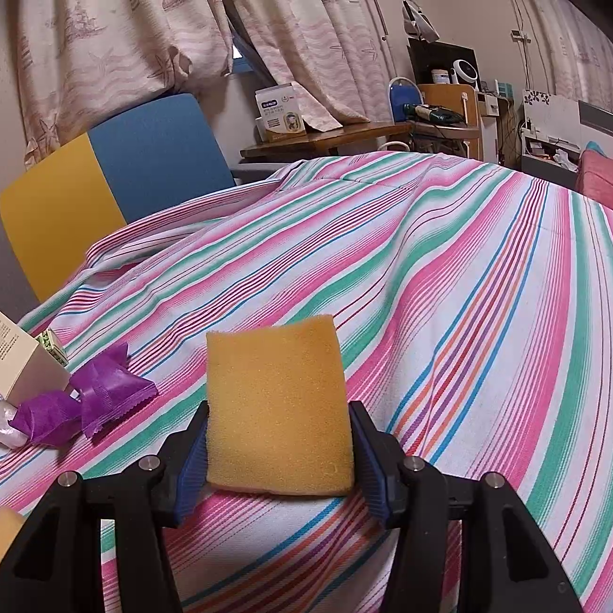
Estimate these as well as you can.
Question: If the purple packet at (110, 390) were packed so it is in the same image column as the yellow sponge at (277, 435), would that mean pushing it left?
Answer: No.

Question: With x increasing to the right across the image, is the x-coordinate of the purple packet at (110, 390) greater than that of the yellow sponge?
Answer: No.

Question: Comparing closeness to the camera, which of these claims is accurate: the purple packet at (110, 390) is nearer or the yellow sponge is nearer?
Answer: The yellow sponge is nearer.

